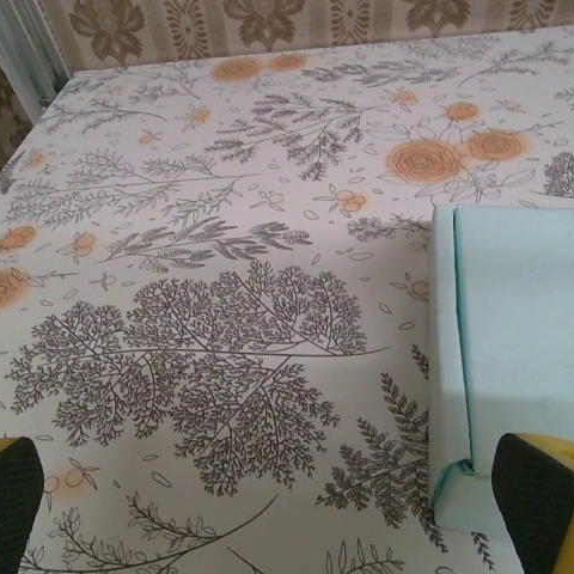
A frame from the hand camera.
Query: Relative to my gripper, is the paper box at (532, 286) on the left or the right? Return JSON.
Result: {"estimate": "right"}
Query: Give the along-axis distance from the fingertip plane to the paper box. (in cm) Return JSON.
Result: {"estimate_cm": 6.2}
